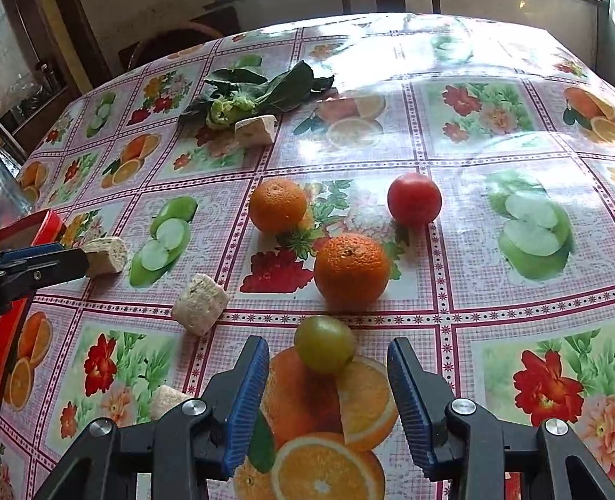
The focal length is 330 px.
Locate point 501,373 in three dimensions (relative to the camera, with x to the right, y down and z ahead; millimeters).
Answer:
(86, 55, 121)

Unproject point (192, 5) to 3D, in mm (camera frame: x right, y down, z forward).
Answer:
(-604, -1243, 1248)

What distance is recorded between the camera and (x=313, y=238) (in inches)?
7.82

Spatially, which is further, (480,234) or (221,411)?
(480,234)

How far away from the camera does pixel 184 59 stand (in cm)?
40.4

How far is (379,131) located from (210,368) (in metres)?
0.214

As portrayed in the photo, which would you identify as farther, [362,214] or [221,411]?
[362,214]

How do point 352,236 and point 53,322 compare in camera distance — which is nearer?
point 352,236

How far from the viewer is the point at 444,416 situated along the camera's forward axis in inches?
2.78

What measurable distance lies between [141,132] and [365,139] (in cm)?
29.0

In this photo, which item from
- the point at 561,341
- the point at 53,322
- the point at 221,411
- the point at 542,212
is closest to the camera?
the point at 221,411

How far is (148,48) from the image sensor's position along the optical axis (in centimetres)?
142.8

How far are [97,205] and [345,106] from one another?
0.887 feet

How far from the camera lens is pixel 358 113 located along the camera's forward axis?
0.889ft

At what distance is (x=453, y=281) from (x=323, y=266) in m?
0.069

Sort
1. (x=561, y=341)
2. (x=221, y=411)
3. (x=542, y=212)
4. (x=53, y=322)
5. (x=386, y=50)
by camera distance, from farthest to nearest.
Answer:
(x=386, y=50), (x=53, y=322), (x=542, y=212), (x=561, y=341), (x=221, y=411)

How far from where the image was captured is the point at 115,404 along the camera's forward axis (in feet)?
0.497

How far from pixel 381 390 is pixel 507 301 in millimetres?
77

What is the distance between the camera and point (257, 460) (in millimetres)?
122

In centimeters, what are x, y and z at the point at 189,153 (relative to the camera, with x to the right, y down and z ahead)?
(-11.9, -9.7, 30.4)

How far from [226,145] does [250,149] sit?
32mm

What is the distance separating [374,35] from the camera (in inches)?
13.62

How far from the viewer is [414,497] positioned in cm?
9.8
